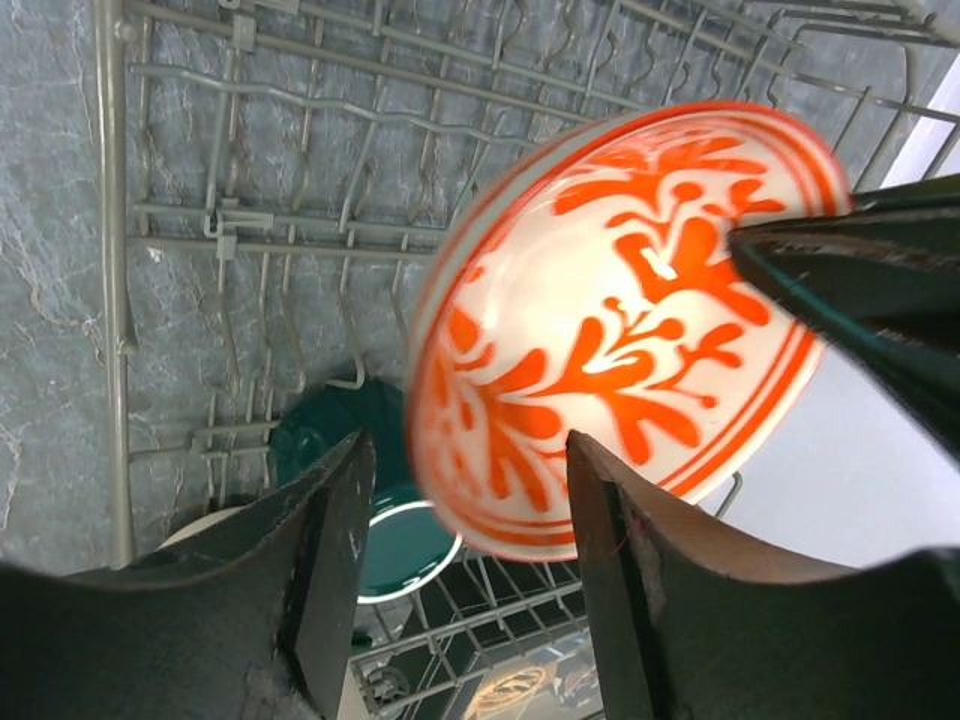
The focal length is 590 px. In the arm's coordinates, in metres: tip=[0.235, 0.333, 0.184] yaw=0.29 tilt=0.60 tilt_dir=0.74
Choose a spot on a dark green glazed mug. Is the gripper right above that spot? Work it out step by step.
Dark green glazed mug: pixel (411, 548)
Going straight down, the gripper lands at: (470, 443)
Gap right in the image: about 0.012 m, after correcting for the viewing angle (in raw pixels, the point is left of the landing spot)
Gap up in the image: about -0.138 m
Image right, in the arm's axes = (cos(yaw), sin(yaw)) = (cos(0.29), sin(0.29)) = (0.958, 0.286)
Image up, in the arm's axes = (-sin(yaw), cos(yaw)) = (-0.286, 0.958)
Move = gap right * image right + gap up * image up = 0.012 * (0.958, 0.286) + (-0.138) * (-0.286, 0.958) = (0.051, -0.129) m
New position = tip + move = (0.235, 0.333) + (0.051, -0.129) = (0.286, 0.204) m
Length of the move = sqrt(0.051^2 + (-0.129)^2) = 0.139 m
Lined up (within 0.02 m)? 0.139 >= 0.02, so no
